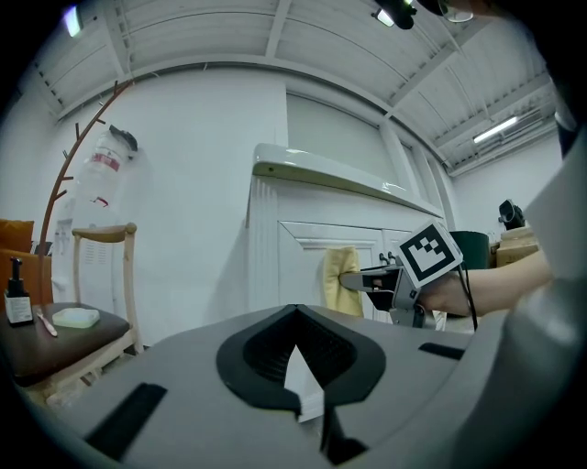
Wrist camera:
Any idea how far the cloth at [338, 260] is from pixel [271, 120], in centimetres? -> About 118.5 centimeters
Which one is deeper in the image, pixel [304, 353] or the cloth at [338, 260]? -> The cloth at [338, 260]
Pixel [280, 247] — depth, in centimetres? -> About 24.6 centimeters
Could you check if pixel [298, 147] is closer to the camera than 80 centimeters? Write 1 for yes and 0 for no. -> 0
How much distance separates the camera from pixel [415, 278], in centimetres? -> About 13.1 centimeters
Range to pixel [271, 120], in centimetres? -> About 90.2 centimeters
